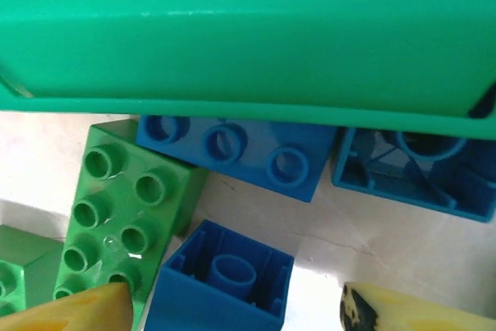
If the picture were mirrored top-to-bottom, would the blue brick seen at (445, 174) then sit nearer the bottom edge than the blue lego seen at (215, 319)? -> yes
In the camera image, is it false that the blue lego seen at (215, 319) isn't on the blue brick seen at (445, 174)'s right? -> no
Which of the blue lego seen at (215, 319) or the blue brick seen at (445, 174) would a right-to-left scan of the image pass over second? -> the blue lego
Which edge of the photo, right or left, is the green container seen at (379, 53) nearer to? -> right
